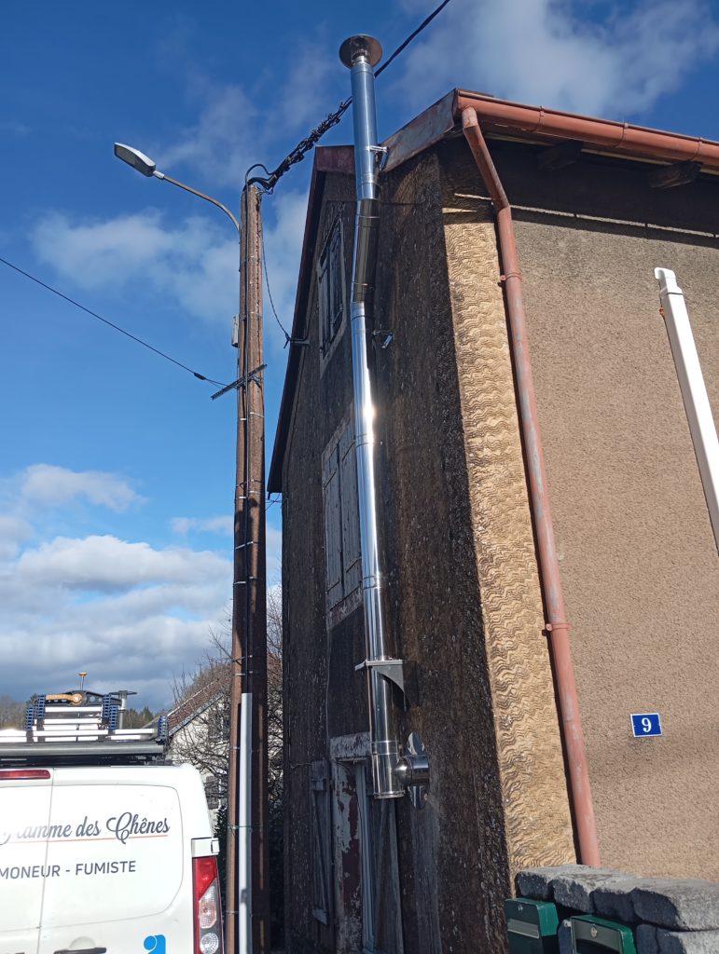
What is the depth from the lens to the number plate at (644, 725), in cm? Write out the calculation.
Opposite edges: (631, 725), (661, 725)
Physical size across the line of sight ≈ 14.3 cm
Apparent size = 661 - 631 = 30 px
Focal length ≈ 770 px
Depth = focal length × physical size / apparent size = 770 × 14.3 / 30 = 367.0 cm
